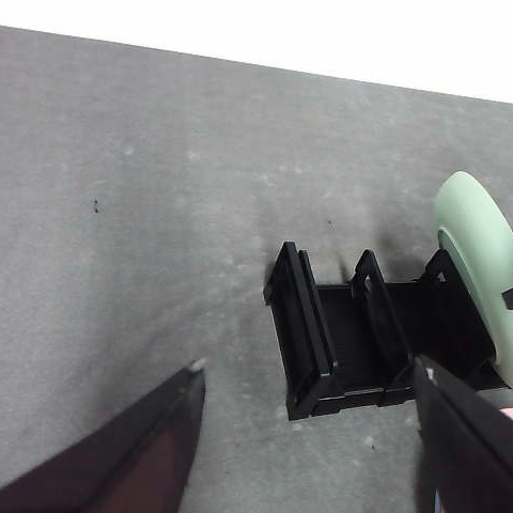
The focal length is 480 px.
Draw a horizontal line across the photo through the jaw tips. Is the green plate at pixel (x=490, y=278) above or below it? above
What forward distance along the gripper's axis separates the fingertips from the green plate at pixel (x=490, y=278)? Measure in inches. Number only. 8.1
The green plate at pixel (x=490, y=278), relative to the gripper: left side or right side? right
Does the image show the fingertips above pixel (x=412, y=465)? yes
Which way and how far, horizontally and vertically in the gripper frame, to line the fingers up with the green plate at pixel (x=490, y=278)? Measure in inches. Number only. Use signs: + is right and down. (4.8, 2.4)
